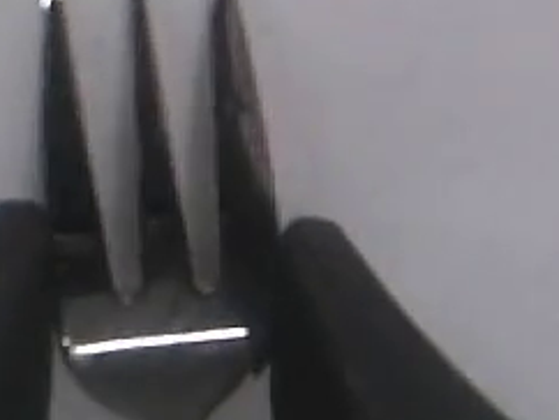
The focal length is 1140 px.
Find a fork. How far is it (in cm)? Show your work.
Location: (160, 354)
Endpoints: (61, 317), (266, 302)
Apparent size = √((266 − 61)² + (317 − 302)²) = 206 px
Physical size ≈ 2.2 cm
Depth = focal length × physical size / apparent size = 1140 × 2.2 / 206 = 12.2 cm
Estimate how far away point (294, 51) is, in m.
0.126
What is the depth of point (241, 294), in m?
0.124
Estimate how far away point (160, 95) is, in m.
0.124
